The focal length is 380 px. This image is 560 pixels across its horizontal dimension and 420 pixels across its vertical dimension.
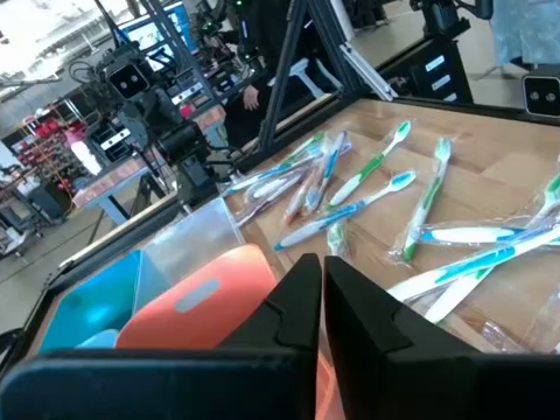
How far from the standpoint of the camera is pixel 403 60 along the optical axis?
0.775 meters

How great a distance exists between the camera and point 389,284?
0.324 meters

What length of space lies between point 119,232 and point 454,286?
705 millimetres

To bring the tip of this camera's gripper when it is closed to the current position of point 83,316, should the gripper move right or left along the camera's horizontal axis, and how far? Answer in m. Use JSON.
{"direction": "left", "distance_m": 0.282}

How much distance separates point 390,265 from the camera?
1.121ft

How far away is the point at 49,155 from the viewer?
426.3cm

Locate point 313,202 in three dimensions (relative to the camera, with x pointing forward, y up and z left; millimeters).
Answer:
(506, 10, -45)

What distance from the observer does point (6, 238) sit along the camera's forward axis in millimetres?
4460

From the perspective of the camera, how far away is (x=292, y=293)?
0.080 meters

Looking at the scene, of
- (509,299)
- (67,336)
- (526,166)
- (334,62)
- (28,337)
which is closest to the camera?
(509,299)

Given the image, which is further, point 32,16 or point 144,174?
point 32,16

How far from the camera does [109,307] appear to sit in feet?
1.740

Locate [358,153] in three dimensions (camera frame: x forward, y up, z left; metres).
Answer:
(0.569, 0.085, -0.119)

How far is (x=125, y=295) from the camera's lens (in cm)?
53.1

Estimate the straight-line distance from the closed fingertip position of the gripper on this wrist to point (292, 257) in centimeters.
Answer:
32.9

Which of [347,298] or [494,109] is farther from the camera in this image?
[494,109]

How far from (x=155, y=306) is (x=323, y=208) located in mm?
240

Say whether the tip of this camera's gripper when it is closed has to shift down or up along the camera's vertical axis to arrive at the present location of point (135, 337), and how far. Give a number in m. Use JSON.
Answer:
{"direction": "down", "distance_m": 0.092}

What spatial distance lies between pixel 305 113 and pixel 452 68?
32.9cm

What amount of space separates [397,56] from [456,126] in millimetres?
388

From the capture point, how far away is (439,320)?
26.8 centimetres

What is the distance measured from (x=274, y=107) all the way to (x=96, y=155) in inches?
57.12

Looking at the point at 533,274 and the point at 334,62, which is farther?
the point at 334,62

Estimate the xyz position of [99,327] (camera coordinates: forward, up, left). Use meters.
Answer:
(0.527, -0.163, 0.251)

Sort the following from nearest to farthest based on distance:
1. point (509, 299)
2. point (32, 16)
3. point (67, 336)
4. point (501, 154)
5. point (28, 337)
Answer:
point (509, 299) < point (501, 154) < point (67, 336) < point (28, 337) < point (32, 16)

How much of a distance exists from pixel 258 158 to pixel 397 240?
1.489ft

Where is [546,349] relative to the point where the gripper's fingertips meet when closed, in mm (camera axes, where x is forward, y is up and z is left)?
(106, -62, -144)
